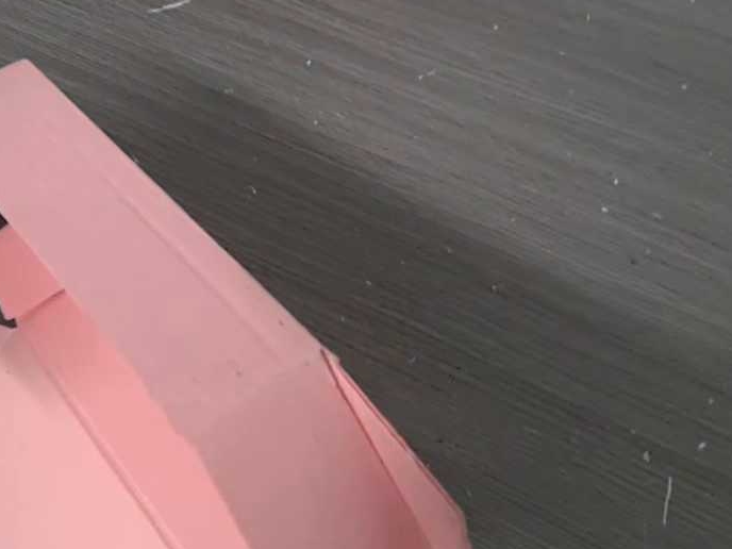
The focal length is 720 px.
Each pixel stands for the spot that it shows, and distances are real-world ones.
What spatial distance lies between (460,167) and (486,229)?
3.1 cm

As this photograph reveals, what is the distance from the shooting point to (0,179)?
188mm

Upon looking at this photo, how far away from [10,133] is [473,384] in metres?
0.20

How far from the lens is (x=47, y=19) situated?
36.0cm

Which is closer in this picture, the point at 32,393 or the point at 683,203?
the point at 32,393

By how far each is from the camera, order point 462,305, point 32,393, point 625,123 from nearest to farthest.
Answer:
point 32,393, point 462,305, point 625,123

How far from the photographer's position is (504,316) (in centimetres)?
31.9

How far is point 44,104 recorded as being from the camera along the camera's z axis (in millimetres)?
212

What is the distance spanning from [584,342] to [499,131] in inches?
3.84

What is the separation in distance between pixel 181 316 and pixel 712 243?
253mm

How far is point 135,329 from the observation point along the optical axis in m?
0.16

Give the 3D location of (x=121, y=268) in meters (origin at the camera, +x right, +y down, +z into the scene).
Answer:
(-0.062, -0.001, 0.172)

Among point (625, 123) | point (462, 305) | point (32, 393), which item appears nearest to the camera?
point (32, 393)

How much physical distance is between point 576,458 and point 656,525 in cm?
3.5

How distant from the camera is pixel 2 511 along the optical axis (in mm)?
273

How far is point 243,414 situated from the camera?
0.15m

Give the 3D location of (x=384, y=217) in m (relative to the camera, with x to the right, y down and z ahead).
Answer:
(0.005, -0.025, 0.331)

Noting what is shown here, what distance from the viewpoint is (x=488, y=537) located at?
29.3 centimetres

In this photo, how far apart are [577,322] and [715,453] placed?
0.07m

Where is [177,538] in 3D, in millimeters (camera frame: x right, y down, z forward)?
(-71, 90, 259)

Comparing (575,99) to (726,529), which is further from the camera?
(575,99)

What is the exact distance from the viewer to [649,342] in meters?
0.32
